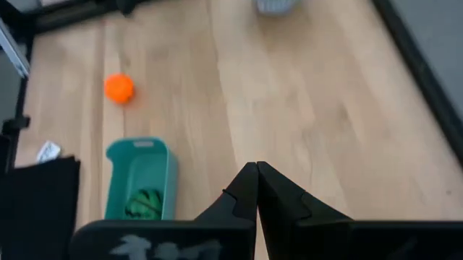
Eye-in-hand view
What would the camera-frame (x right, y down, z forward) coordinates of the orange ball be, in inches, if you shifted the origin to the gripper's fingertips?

[-8.3, -4.0, 12.0]

